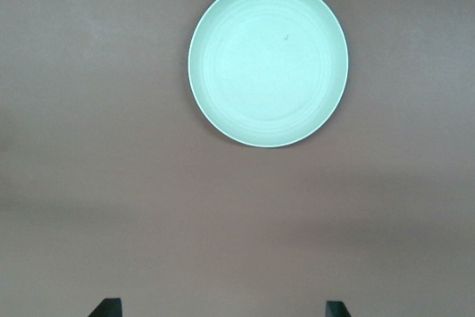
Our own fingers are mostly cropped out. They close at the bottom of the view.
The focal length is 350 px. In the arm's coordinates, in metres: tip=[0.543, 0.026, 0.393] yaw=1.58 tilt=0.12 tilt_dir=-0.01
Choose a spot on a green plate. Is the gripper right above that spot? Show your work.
Green plate: at (268, 58)
Spot straight below the gripper: (240, 161)
Gap right in the picture ≈ 0.043 m
Gap up in the picture ≈ 0.153 m
Picture right, in the arm's axes = (cos(yaw), sin(yaw)) = (cos(1.58), sin(1.58)) = (-0.009, 1.000)
Picture up, in the arm's axes = (-sin(yaw), cos(yaw)) = (-1.000, -0.009)
Move = gap right × picture right + gap up × picture up = 0.043 × (-0.009, 1.000) + 0.153 × (-1.000, -0.009) = (-0.153, 0.042) m
Goal = tip + move = (0.543, 0.026) + (-0.153, 0.042) = (0.390, 0.068) m
Distance to move = √((-0.153)² + 0.042²) = 0.159 m
Lined up (within 0.02 m)? 0.159 ≥ 0.02, so no
